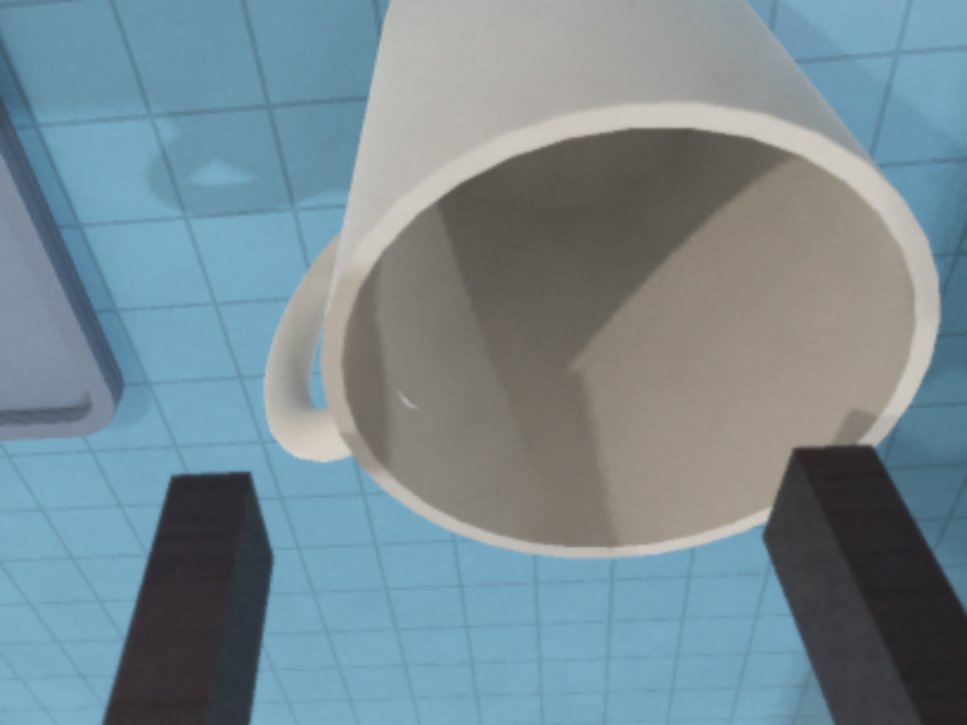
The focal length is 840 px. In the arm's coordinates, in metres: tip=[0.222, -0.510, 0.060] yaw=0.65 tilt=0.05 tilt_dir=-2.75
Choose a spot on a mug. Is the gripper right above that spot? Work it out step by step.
Mug: at (598, 261)
Going straight down, the gripper lands at: (492, 102)
Offset right in the image ≈ 0.026 m
Offset up in the image ≈ -0.031 m
Image right, in the arm's axes = (cos(yaw), sin(yaw)) = (cos(0.65), sin(0.65)) = (0.796, 0.605)
Image up, in the arm's axes = (-sin(yaw), cos(yaw)) = (-0.605, 0.796)
Move = offset right × image right + offset up × image up = 0.026 × (0.796, 0.605) + (-0.031) × (-0.605, 0.796) = (0.039, -0.009) m
Goal = tip + move = (0.222, -0.510) + (0.039, -0.009) = (0.261, -0.519) m
Distance to move = √(0.039² + (-0.009)²) = 0.040 m
Lined up (within 0.02 m)? 0.040 ≥ 0.02, so no
